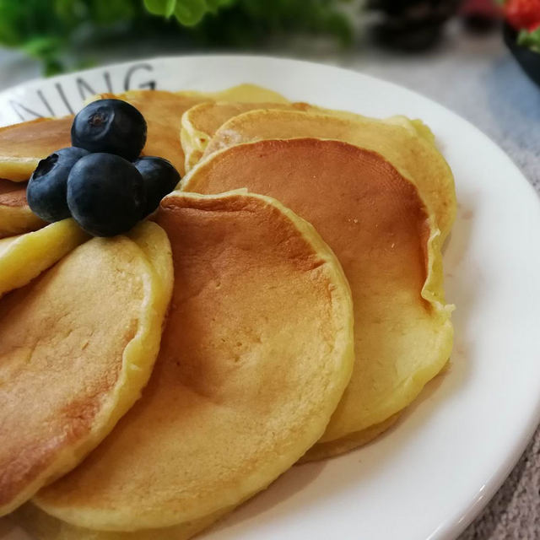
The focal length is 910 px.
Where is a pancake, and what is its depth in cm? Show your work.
Position in the image: (221, 374)
Edges: (130, 538), (305, 222)
Apparent size = sqrt((305 - 130)^2 + (538 - 222)^2) = 361 px
Real size ≈ 7.0 cm
Depth = focal length * real size / apparent size = 910 * 7.0 / 361 = 17.6 cm
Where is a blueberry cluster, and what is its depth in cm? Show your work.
Position in the image: (102, 172)
Edges: (41, 218), (146, 130)
Apparent size = sqrt((146 - 41)^2 + (218 - 130)^2) = 137 px
Real size ≈ 2.9 cm
Depth = focal length * real size / apparent size = 910 * 2.9 / 137 = 19.3 cm
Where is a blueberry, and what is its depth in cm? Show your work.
Position in the image: (105, 194)
Edges: (89, 153), (121, 233)
Apparent size = sqrt((121 - 89)^2 + (233 - 153)^2) = 86 px
Real size ≈ 1.7 cm
Depth = focal length * real size / apparent size = 910 * 1.7 / 86 = 18.0 cm
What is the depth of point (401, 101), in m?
0.268
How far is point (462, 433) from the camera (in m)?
0.178
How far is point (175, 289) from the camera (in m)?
0.188
